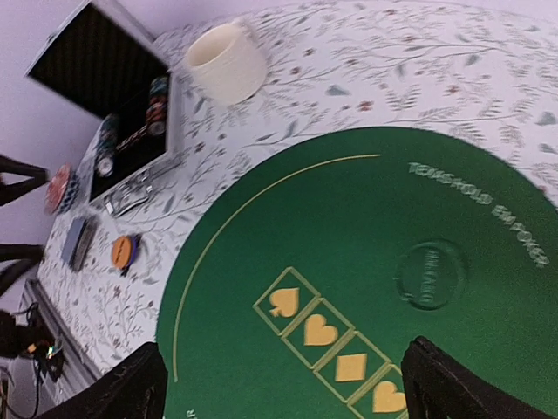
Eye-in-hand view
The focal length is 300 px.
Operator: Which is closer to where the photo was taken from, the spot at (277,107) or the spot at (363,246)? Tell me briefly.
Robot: Should be the spot at (363,246).
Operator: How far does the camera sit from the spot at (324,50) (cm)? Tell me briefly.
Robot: Roughly 38.4 cm from the viewpoint.
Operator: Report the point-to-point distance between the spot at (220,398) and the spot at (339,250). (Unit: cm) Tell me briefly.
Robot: 20.1 cm
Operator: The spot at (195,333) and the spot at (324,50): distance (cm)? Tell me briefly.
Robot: approx 40.8 cm
